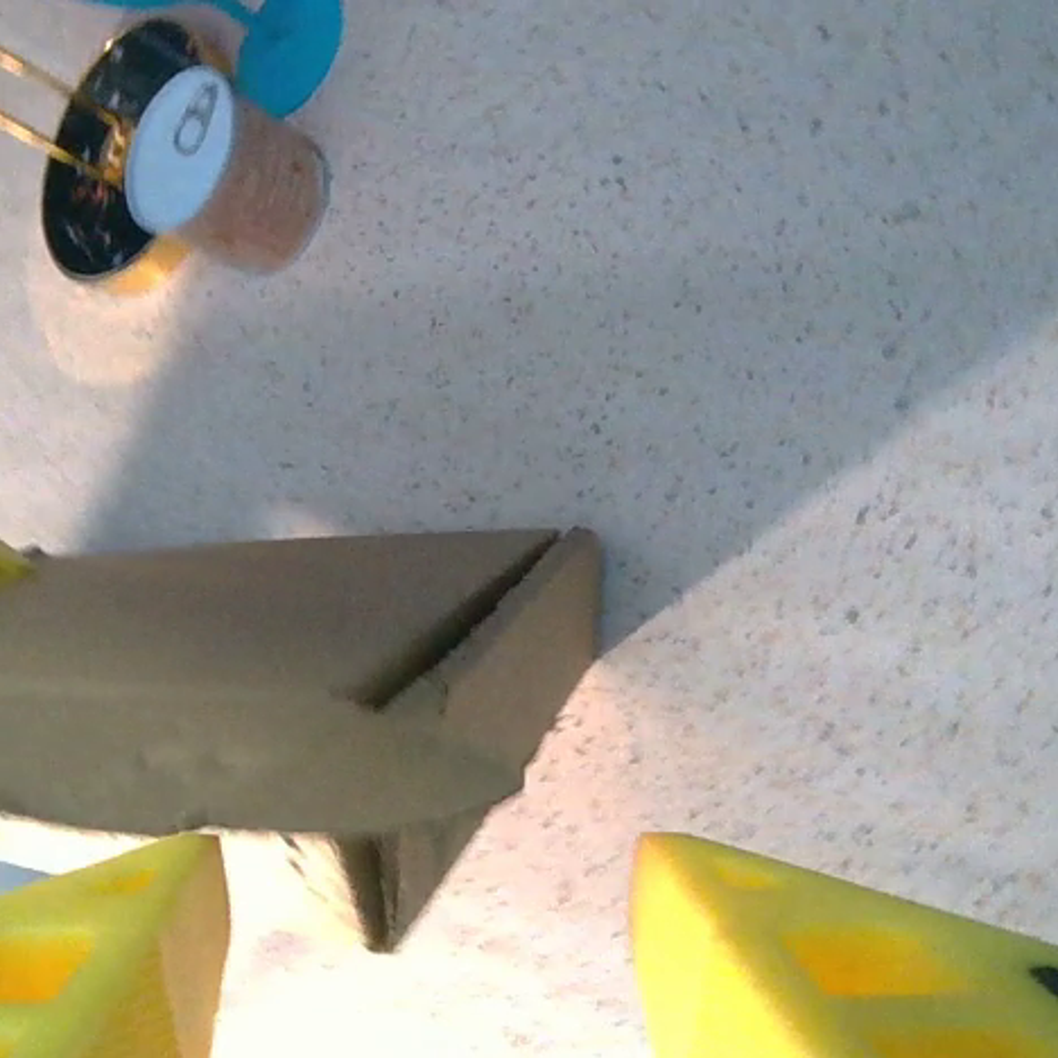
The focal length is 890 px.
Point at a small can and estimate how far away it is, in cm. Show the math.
Pixel: (222, 175)
Edge pixels: (140, 120), (307, 243)
Size in pixels = sqrt((307 - 140)^2 + (243 - 120)^2) = 207 px
True size: about 9.6 cm
Depth = focal length * true size / size in pixels = 890 * 9.6 / 207 = 41.3 cm
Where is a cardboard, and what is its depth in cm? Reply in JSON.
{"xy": [344, 699], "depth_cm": 17.7}
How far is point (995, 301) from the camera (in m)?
0.261
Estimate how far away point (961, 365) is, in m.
0.265
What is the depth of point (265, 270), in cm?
44.3
